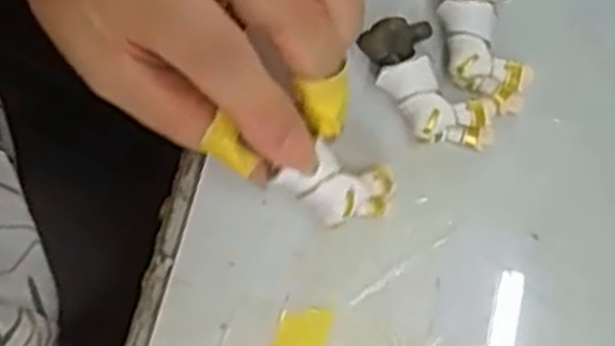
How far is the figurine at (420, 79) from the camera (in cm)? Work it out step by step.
Opposite edges: (379, 20), (477, 149)
True size ≈ 5.2 cm
Apparent size = √((477 − 379)² + (149 − 20)²) = 162 px
Focal length ≈ 890 px
Distance = focal length × true size / apparent size = 890 × 5.2 / 162 = 28.6 cm
